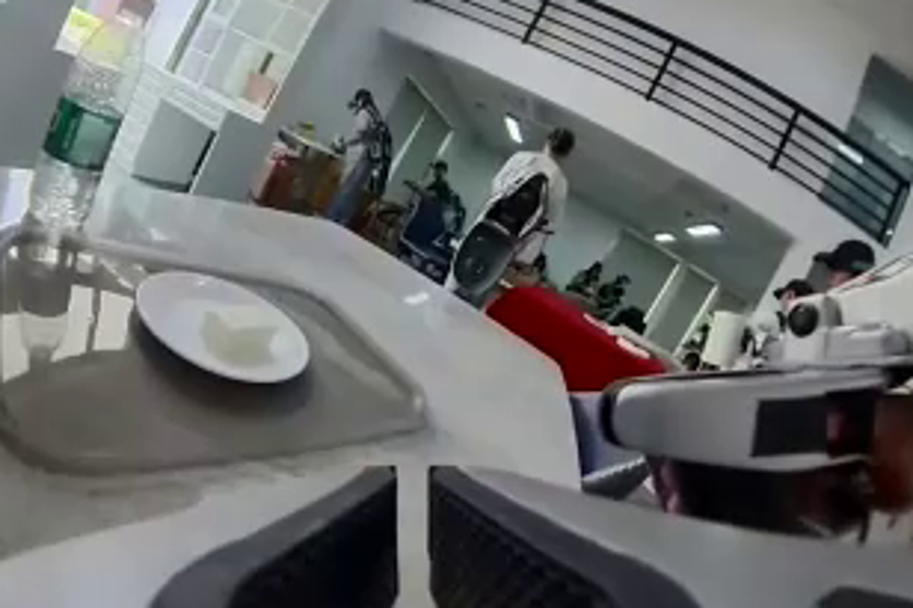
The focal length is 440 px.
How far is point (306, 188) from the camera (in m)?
4.377
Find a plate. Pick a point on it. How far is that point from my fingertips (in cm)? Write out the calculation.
Where the fingertips would meet: at (437, 446), depth ≈ 11.0 cm
Plate: at (182, 318), depth ≈ 34.2 cm
Forward = object depth - fingertip depth = 34.2 - 11.0 = 23.2 cm
Right of the fingertips ≈ -19.2 cm
Down from the fingertips ≈ 1.0 cm
Distance = √(forward² + right² + down²) = √(23.2² + (-19.2)² + 1.0²) = 30.1 cm
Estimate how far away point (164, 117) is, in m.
2.748
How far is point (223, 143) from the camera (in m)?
2.681
